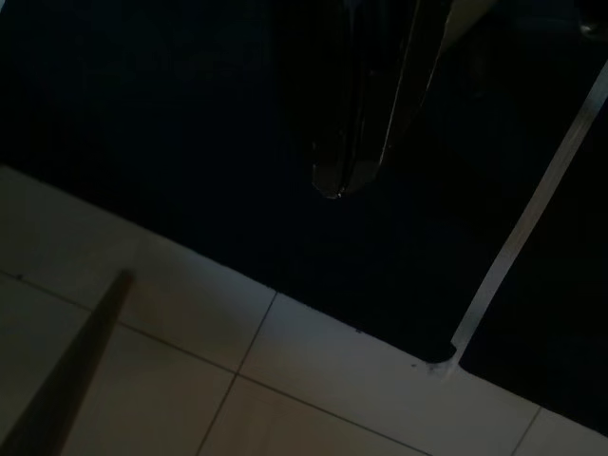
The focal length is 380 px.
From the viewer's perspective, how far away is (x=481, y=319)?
0.76m

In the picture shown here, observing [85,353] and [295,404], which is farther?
[295,404]

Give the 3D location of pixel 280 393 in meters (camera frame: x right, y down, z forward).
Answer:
(-0.050, 0.332, 0.782)

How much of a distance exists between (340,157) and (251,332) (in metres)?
0.72

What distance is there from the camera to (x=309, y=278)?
73.8 centimetres

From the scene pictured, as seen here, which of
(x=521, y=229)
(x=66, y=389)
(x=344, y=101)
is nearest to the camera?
(x=344, y=101)

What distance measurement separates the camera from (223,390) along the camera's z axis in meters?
0.78

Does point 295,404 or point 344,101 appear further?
point 295,404

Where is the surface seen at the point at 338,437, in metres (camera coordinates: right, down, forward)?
(0.073, 0.434, 0.800)

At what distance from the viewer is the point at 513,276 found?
2.423 ft

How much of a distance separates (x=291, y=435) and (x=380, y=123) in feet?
2.80

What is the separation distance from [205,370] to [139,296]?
0.656 feet

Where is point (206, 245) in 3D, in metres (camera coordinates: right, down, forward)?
(-0.188, 0.021, 0.722)

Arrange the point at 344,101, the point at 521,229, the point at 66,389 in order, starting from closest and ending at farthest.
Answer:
the point at 344,101
the point at 66,389
the point at 521,229

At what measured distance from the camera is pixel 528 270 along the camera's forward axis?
2.416 feet

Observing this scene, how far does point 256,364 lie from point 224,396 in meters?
0.10

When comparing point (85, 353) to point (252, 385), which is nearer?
point (85, 353)

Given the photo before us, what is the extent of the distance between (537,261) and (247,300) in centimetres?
57.5

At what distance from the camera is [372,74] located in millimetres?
66

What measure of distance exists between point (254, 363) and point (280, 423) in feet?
0.48

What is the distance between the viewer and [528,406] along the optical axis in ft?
2.62

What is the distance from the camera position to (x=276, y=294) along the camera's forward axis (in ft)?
2.44

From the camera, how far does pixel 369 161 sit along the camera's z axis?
3.23 inches
